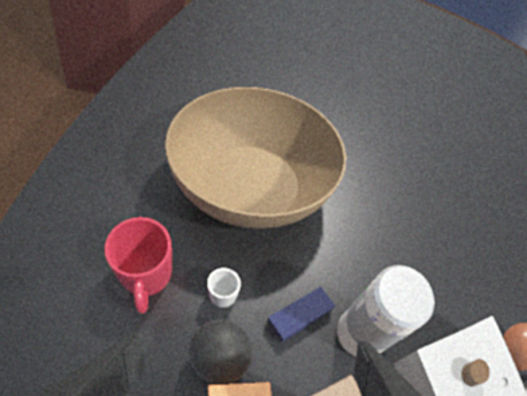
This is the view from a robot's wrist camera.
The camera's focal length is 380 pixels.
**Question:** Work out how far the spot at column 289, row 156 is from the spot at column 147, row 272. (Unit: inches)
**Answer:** 12 inches

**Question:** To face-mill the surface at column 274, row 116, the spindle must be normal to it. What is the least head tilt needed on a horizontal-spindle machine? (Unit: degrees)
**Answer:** 28 degrees

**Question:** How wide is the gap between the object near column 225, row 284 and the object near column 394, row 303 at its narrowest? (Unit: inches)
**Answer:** 5 inches

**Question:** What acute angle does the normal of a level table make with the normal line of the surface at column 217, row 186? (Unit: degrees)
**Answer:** 0 degrees

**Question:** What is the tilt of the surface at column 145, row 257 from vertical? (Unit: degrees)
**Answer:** 90 degrees

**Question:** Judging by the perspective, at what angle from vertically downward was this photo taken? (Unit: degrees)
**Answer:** 38 degrees

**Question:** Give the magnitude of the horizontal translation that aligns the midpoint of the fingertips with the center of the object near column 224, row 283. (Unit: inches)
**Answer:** 6 inches

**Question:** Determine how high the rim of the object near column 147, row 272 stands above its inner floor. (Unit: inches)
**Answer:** 2 inches

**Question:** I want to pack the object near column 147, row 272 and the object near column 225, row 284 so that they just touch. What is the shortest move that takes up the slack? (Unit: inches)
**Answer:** 2 inches

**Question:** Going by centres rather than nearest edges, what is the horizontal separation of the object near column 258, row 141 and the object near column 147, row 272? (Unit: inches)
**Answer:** 8 inches

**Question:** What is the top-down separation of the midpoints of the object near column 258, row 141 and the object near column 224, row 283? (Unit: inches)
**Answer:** 7 inches

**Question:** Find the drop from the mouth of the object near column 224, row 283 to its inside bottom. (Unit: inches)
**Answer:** 1 inch

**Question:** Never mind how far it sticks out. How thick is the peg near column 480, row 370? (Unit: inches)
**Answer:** 1 inch

